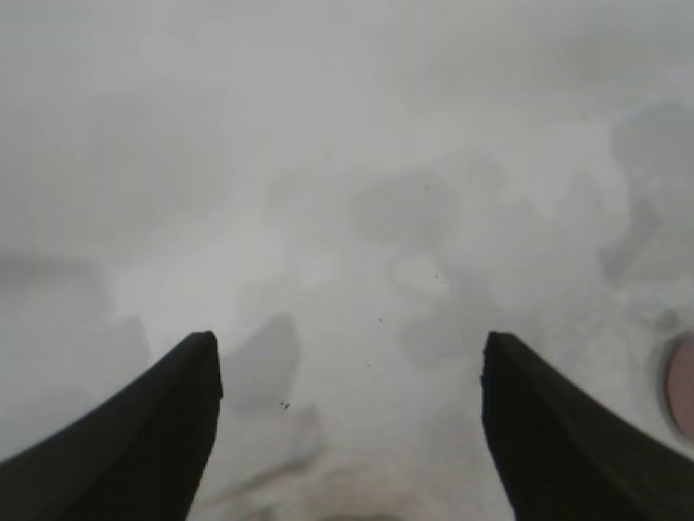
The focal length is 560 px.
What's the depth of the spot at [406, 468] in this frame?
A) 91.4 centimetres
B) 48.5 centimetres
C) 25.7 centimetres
C) 25.7 centimetres
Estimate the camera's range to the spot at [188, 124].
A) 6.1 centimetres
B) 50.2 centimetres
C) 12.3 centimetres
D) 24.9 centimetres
D) 24.9 centimetres
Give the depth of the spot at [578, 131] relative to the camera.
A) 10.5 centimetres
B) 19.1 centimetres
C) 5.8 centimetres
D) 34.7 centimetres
D) 34.7 centimetres
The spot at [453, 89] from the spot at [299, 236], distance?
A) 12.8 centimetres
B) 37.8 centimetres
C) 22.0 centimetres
A) 12.8 centimetres
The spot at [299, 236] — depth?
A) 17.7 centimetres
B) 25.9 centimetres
B) 25.9 centimetres
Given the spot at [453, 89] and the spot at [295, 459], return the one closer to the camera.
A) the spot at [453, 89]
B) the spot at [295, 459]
B) the spot at [295, 459]
